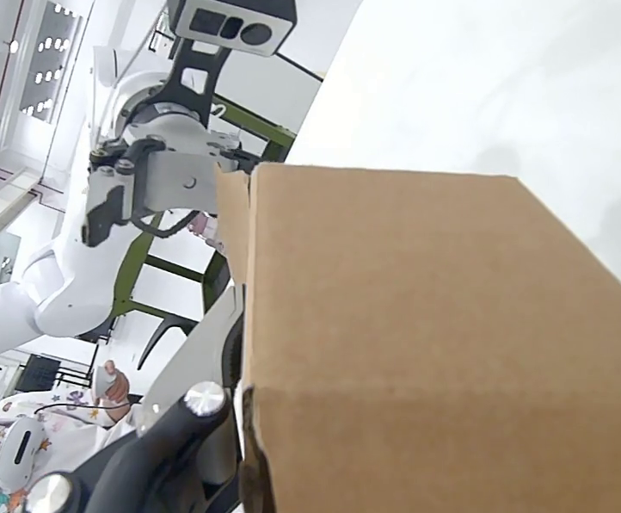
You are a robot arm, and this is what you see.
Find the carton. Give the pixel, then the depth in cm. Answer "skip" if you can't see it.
[464, 404], 6cm

